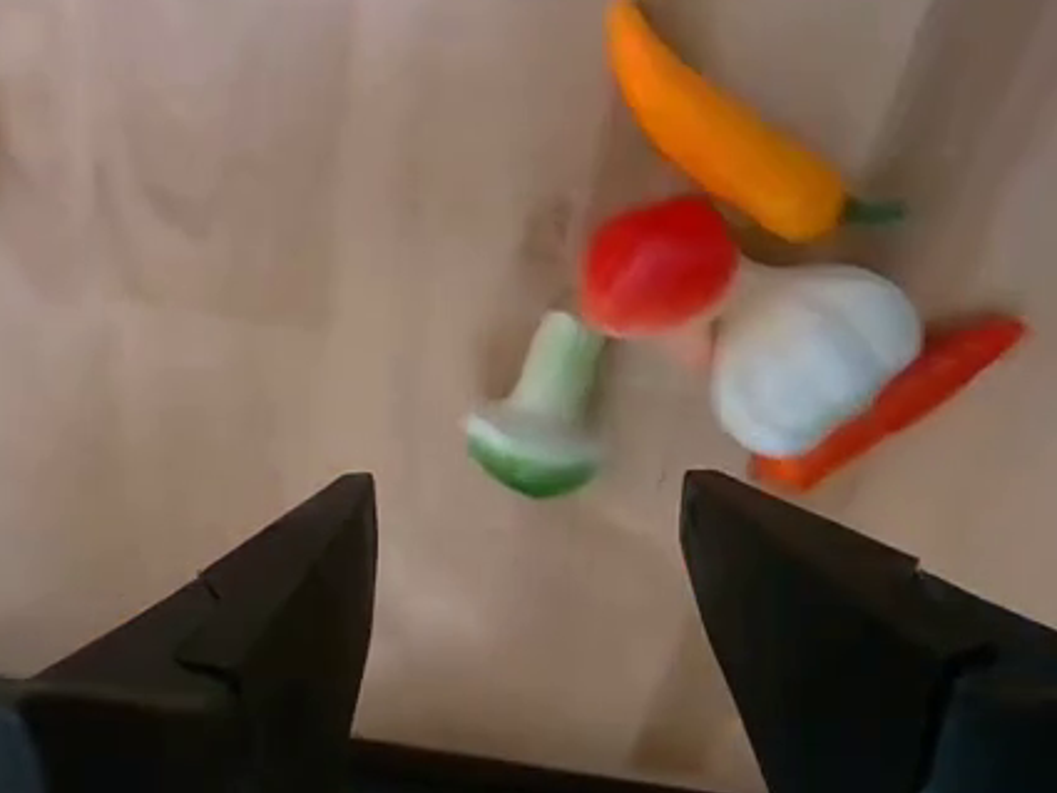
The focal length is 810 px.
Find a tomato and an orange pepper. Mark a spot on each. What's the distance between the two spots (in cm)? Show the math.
Tomato: at (657, 264), depth ≈ 13.3 cm
Orange pepper: at (720, 145), depth ≈ 13.3 cm
Offset in the image plane ≈ 2.2 cm
Depth offset = 13.3 − 13.3 = 0.0 cm
Total distance = √(offset in the image plane² + depth offset²) = √(2.2² + 0.0²) = 2.2 cm
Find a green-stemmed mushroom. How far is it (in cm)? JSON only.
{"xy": [545, 421], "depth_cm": 15.3}
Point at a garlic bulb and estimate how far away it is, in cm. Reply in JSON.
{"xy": [812, 351], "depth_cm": 13.1}
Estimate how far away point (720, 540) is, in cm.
9.3
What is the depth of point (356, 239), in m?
0.157
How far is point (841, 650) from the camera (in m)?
0.070
